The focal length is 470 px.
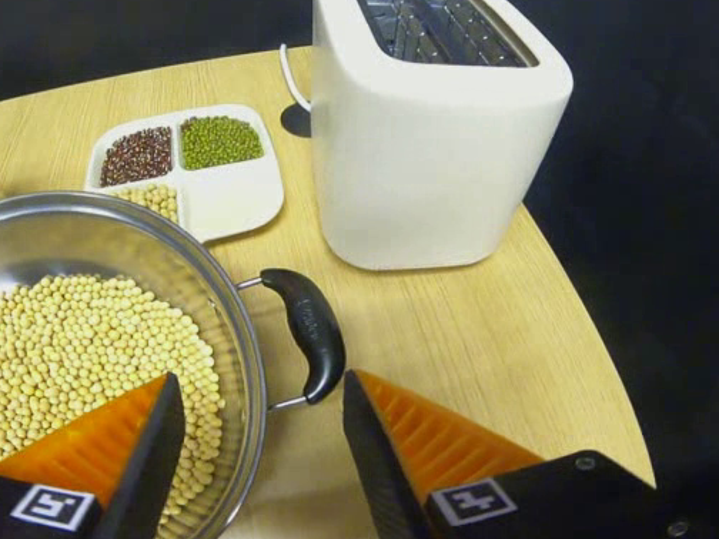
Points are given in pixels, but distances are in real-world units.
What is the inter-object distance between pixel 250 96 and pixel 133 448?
437 mm

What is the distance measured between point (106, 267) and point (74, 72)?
0.422 m

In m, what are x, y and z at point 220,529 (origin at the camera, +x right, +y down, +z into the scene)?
(-0.047, 0.125, 0.155)

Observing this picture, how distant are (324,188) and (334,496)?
210 millimetres

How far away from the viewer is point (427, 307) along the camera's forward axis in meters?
0.299

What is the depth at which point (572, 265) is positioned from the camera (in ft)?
2.354

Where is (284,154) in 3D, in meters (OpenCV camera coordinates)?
(-0.064, -0.114, 0.383)

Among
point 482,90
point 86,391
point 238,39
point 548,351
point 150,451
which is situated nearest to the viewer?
point 150,451

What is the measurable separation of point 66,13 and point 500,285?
59.8cm

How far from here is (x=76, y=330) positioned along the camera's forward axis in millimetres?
260

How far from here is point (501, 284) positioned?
1.026ft

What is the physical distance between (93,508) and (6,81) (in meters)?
0.668

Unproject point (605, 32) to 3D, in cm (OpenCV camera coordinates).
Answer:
(36.0, -32.9, 48.0)

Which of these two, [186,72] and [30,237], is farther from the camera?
[186,72]

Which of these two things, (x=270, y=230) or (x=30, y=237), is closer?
(x=30, y=237)

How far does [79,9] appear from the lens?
1.314 feet

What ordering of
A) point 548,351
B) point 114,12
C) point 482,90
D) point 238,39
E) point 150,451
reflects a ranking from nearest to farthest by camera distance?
point 150,451 < point 482,90 < point 548,351 < point 114,12 < point 238,39

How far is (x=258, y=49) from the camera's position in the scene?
551 mm

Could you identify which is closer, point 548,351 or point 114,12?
point 548,351

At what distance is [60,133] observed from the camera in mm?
390

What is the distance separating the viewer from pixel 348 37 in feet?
0.657

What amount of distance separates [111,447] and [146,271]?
190mm

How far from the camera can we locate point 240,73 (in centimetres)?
47.1
